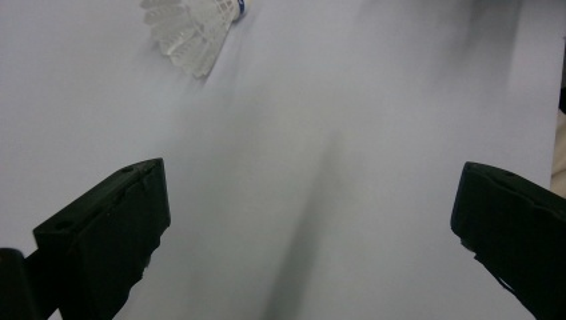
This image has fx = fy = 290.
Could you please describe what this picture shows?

A white shuttlecock lies near the top left of a pale, smooth surface, with two dark gripper fingers reaching in from the left and right sides.

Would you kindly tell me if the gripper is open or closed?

The gripper is open.

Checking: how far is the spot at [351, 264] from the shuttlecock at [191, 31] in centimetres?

21.4

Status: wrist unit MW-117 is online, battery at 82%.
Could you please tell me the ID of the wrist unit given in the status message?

It is MW-117.

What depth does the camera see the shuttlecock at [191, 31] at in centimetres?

23.3

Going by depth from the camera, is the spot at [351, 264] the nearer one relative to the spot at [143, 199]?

No

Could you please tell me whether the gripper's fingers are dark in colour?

Yes, they are.

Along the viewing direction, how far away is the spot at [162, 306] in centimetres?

17.9

